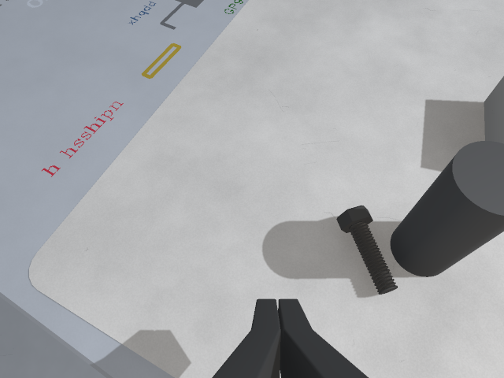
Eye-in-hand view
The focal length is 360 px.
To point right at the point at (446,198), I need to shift 2.5 inches to the right and 1.6 inches up.
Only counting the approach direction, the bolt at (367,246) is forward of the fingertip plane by 2.3 inches.
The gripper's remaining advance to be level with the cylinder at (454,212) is 0.6 inches.
